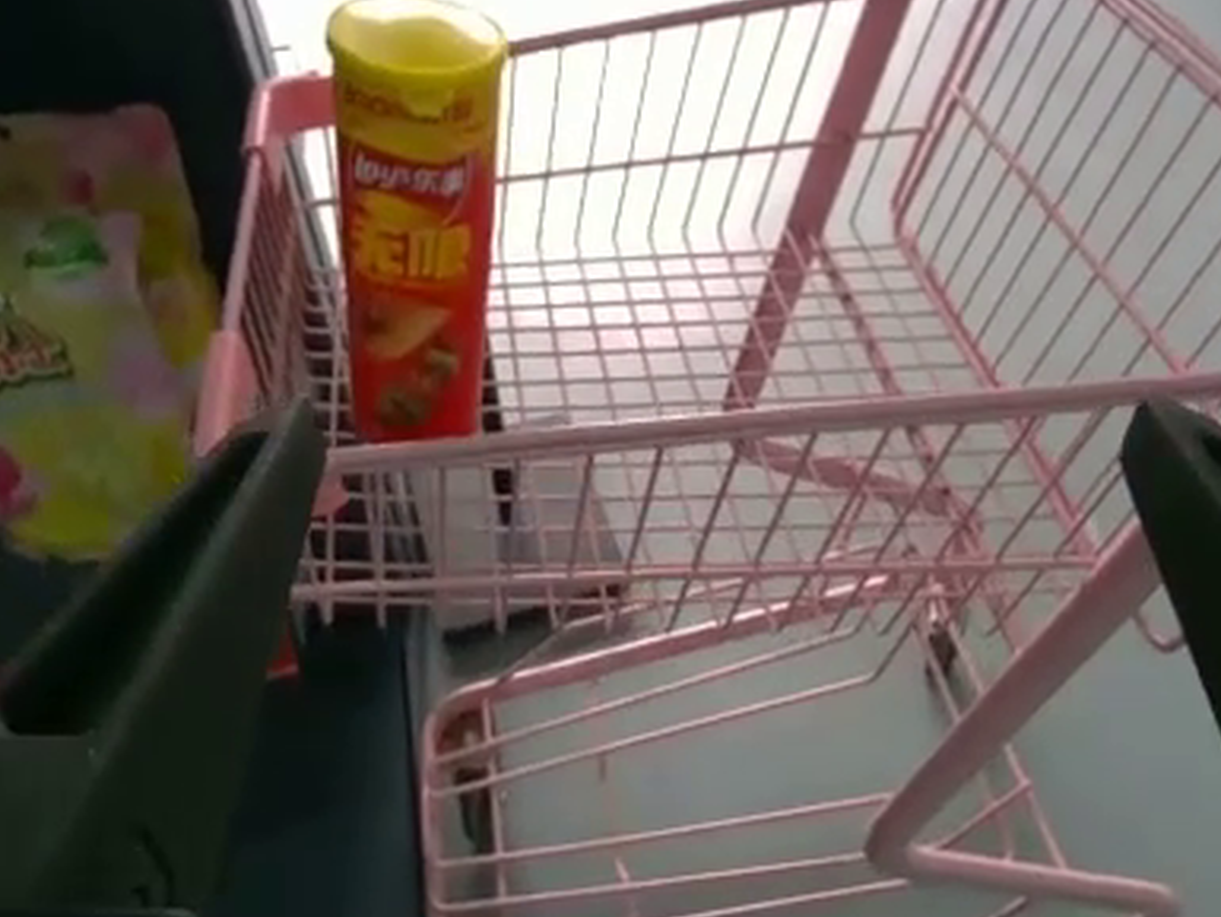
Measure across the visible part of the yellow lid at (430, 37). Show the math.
True size ≈ 6.6 cm
Endpoints: (327, 29), (504, 44)
Size in the image = sqrt((504 - 327)^2 + (44 - 29)^2) = 178 px
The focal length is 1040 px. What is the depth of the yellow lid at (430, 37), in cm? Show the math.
Distance from the camera = focal length * true size / size in the image = 1040 * 6.6 / 178 = 38.6 cm
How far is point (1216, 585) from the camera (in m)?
0.10
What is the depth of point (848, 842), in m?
1.01
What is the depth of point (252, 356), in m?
0.46
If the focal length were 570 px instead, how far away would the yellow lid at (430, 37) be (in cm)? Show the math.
Distance from the camera = focal length * true size / size in the image = 570 * 6.6 / 178 = 21.1 cm
